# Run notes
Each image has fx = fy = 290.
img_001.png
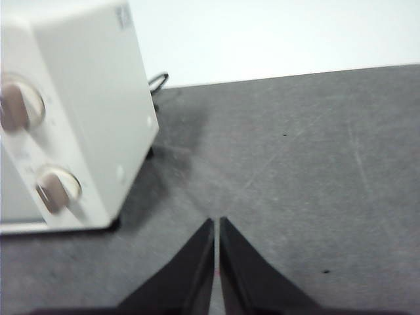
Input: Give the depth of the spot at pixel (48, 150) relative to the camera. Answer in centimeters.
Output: 23.7
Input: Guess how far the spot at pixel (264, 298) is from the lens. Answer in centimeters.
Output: 6.7
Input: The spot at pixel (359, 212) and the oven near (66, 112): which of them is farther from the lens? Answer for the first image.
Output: spot at pixel (359, 212)
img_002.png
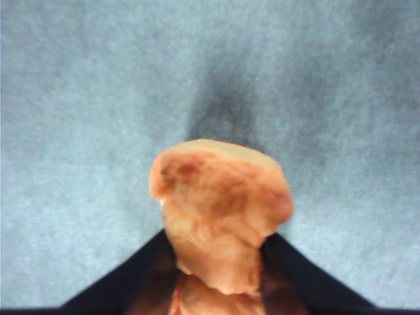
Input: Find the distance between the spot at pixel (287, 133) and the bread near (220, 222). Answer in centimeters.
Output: 5.7
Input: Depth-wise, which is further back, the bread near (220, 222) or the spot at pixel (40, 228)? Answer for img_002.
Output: spot at pixel (40, 228)
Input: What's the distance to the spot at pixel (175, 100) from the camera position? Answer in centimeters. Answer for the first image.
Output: 64.0
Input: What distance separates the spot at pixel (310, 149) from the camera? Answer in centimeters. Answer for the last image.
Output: 12.7
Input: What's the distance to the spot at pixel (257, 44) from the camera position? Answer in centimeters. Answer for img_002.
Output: 12.0
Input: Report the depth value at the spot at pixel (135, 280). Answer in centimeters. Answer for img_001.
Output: 25.8
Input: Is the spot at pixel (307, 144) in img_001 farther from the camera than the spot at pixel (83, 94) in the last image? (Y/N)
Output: Y
